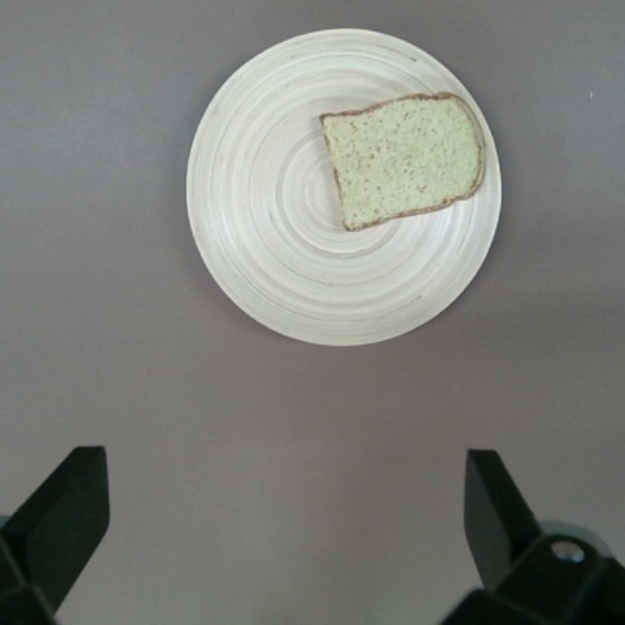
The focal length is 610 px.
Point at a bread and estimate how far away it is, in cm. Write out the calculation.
Location: (403, 162)
Opposite edges: (335, 174), (484, 139)
Size in the image = sqrt((484 - 335)^2 + (174 - 139)^2) = 153 px
Real size: about 14.4 cm
Depth = focal length * real size / size in the image = 610 * 14.4 / 153 = 57.4 cm
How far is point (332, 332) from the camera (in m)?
0.61
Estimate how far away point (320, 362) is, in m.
0.65
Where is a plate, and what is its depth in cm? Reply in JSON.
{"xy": [290, 232], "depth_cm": 61.5}
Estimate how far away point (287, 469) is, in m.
0.66
